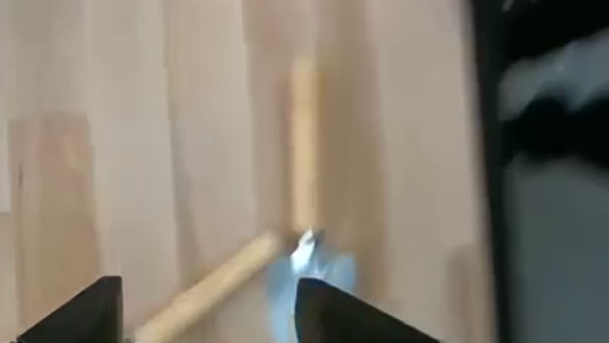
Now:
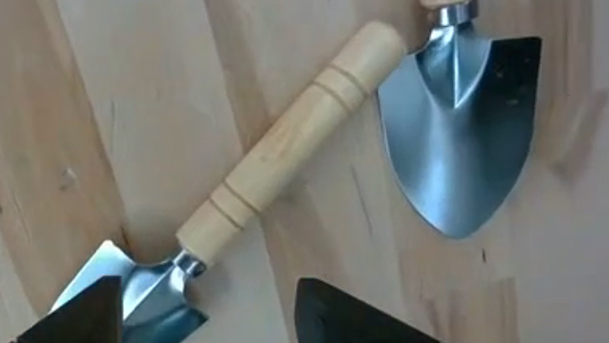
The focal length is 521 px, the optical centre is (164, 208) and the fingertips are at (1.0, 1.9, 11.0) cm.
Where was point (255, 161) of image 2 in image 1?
[193, 293]
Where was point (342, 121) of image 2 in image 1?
[246, 280]
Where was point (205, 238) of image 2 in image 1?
[153, 336]
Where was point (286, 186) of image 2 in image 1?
[206, 314]
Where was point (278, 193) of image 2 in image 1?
[201, 317]
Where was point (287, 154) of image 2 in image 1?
[212, 293]
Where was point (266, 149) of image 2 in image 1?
[201, 288]
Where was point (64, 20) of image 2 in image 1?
[96, 194]
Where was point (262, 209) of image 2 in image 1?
[191, 325]
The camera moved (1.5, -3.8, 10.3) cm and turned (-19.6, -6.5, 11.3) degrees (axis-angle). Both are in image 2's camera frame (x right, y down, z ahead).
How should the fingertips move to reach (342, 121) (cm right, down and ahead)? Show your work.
Match in image 1: (246, 280)
Lens distortion: too large to triangulate
Estimated depth ≈ 16.3 cm
Right of the camera = (x − centre x) × depth / focal length = (342 − 164) × 16.3 / 521 = 5.6 cm
Down from the camera = (y − centre y) × depth / focal length = (121 − 208) × 16.3 / 521 = -2.7 cm
From the fingertips = (right, down, depth) − fingertips = (5.6, -2.7, 16.3) − (1.0, 1.9, 11.0) = (4.6, -4.6, 5.3) cm
Between the fingers? no
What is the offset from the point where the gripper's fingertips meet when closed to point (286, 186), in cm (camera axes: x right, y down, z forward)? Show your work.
Match in image 1: (206, 314)
Lens distortion: small
Without the rotation = (206, 314) rotated by (19.6, 6.5, -11.3) degrees = (268, 119)
Parallax in y = 119 − 186 = -67 px
Pixels from centre = 119 − 208 = -89 px
Depth = (focal length × move down − pixels from centre × move ahead) / parallax = (521 × (-3.8) − (-89) × 10.3) / (-67) = (-1979.8 − (-916.7)) / (-67) = -1063.1 / (-67) = 15.9 cm
Right of the camera = (x − centre x) × depth / focal length = (286 − 164) × 15.9 / 521 = 3.7 cm
Down from the camera = (y − centre y) × depth / focal length = (186 − 208) × 15.9 / 521 = -0.7 cm
From the fingertips = (right, down, depth) − fingertips = (3.7, -0.7, 15.9) − (1.0, 1.9, 11.0) = (2.7, -2.6, 4.9) cm
Between the fingers? no
